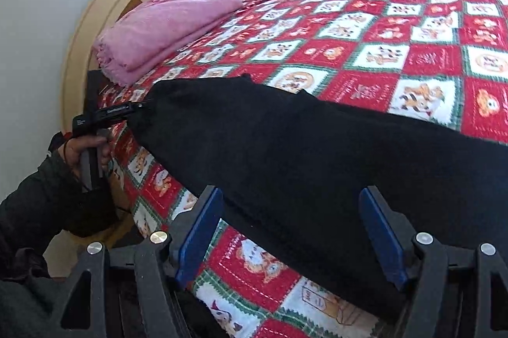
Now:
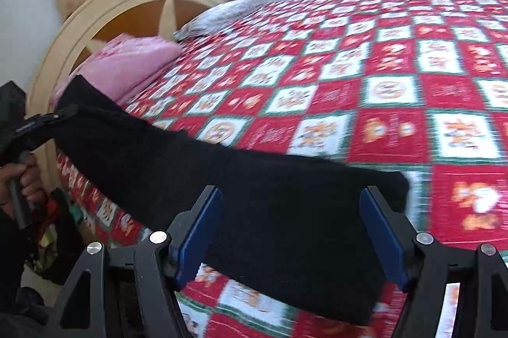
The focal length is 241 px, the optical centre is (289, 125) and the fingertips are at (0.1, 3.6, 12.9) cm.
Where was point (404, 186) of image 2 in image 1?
out of view
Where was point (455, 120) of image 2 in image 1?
out of view
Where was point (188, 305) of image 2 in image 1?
[234, 303]
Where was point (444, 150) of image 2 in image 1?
out of view
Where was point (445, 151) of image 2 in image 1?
out of view
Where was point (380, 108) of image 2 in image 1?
[488, 80]
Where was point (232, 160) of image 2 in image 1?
[318, 113]
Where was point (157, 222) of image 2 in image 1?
[204, 184]
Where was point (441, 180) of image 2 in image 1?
out of view
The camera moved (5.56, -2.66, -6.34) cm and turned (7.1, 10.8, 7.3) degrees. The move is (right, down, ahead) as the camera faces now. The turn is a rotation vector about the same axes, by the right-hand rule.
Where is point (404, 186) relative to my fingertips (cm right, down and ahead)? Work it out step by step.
In image 1: out of view, so can't triangulate
Depth by eye ≈ 20.0 cm
Right of the camera ≈ 10.6 cm
Down from the camera ≈ 5.6 cm
Offset = (right, down, depth) - fingertips = (10.6, 5.6, 20.0) - (0.1, 3.6, 12.9) = (10.5, 2.0, 7.1) cm
Between the fingers? no
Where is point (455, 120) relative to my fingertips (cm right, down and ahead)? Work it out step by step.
In image 1: out of view, so can't triangulate
Depth by eye ≈ 24.7 cm
Right of the camera ≈ 20.7 cm
Down from the camera ≈ -0.7 cm
Offset = (right, down, depth) - fingertips = (20.7, -0.7, 24.7) - (0.1, 3.6, 12.9) = (20.6, -4.3, 11.8) cm
Between the fingers? no
